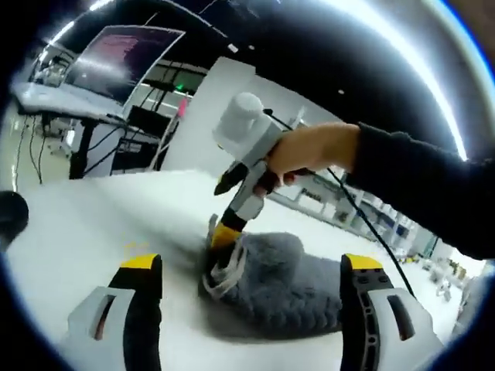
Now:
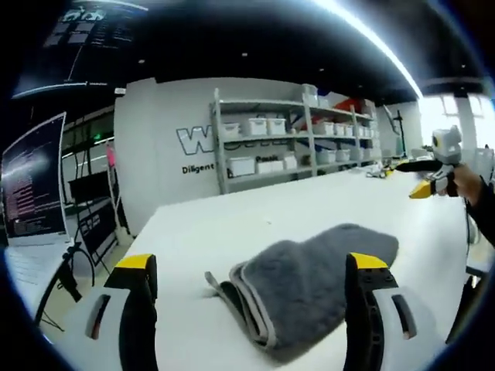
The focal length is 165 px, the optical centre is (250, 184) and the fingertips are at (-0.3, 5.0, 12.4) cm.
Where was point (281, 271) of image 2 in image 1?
[277, 254]
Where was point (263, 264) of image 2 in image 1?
[265, 242]
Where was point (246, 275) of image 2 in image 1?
[244, 241]
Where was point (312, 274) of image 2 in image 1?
[304, 275]
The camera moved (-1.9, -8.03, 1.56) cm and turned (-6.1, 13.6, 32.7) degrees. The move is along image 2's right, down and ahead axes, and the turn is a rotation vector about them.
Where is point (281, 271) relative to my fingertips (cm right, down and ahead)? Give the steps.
Match in image 1: (277, 254)
Lens distortion: too large to triangulate
Depth ≈ 23.4 cm
Right of the camera ≈ 4.9 cm
Down from the camera ≈ 13.8 cm
Offset = (right, down, depth) − fingertips = (4.9, 13.8, 23.4) − (-0.3, 5.0, 12.4) = (5.2, 8.8, 11.0) cm
Would closing now pinch that exact spot? no
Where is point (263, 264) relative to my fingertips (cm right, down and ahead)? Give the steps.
Match in image 1: (265, 242)
Lens distortion: too large to triangulate
Depth ≈ 26.0 cm
Right of the camera ≈ 2.2 cm
Down from the camera ≈ 13.7 cm
Offset = (right, down, depth) − fingertips = (2.2, 13.7, 26.0) − (-0.3, 5.0, 12.4) = (2.5, 8.7, 13.6) cm
Would closing now pinch that exact spot? no
